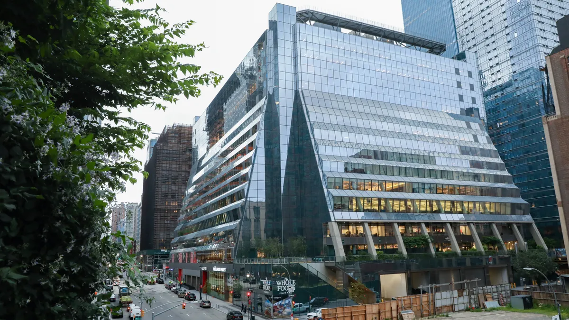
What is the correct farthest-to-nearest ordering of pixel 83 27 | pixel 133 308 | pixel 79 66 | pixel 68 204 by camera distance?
pixel 133 308
pixel 79 66
pixel 83 27
pixel 68 204

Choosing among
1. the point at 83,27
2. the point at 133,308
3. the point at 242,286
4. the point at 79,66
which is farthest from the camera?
the point at 242,286

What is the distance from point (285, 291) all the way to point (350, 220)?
1785 cm

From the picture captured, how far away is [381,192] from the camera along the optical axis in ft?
236

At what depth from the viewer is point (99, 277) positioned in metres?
6.17

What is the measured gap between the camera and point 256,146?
3014 inches

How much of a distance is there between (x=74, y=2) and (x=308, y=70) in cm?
7553

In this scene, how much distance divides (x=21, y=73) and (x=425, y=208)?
75756mm

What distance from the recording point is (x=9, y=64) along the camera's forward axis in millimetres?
6172

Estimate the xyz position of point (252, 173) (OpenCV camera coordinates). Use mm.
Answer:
(-5931, 2424, 75188)

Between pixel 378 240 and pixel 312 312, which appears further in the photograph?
pixel 378 240

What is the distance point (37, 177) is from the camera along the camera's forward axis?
542 centimetres

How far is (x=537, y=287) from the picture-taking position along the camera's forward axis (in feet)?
189

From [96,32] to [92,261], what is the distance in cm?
497

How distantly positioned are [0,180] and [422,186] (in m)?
77.9

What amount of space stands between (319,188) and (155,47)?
6180 cm

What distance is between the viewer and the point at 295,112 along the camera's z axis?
7800 centimetres

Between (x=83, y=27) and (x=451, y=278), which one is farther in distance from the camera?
(x=451, y=278)

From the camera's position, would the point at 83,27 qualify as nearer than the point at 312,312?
Yes

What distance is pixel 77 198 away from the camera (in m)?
5.66

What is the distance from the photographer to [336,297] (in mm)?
55969

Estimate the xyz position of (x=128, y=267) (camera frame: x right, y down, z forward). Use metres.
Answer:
(-2.66, 1.84, 7.04)

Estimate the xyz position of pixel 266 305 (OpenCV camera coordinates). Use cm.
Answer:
(-239, 1960, 5544)
